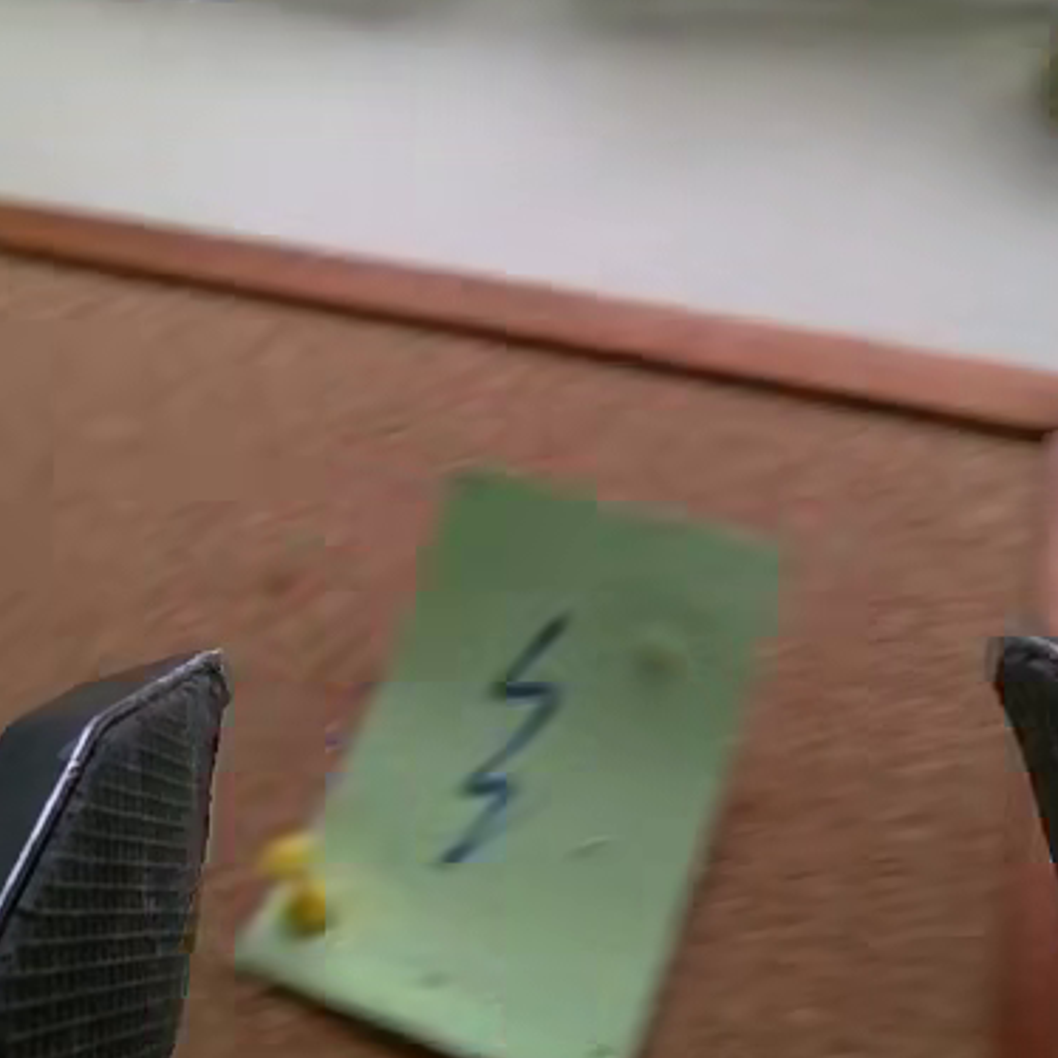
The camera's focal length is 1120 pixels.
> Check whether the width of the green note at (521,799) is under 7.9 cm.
yes
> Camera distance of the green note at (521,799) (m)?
That's 0.154 m.
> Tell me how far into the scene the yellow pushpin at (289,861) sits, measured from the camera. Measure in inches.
I'd estimate 5.8 in.
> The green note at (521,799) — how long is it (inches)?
Around 2.9 in long.
